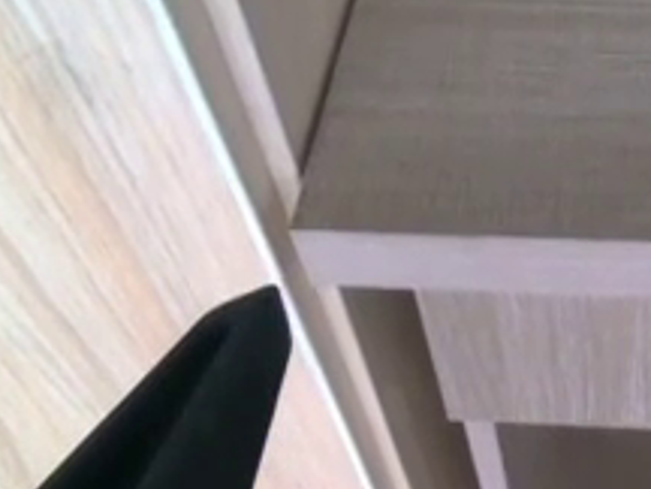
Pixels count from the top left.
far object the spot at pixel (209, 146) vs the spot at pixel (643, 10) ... the spot at pixel (643, 10)
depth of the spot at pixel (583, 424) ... 0.38 m
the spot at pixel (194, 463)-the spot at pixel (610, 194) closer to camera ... the spot at pixel (194, 463)
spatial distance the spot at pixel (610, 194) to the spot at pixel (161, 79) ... 0.12 m
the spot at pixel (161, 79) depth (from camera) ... 0.27 m
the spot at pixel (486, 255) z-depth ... 0.29 m
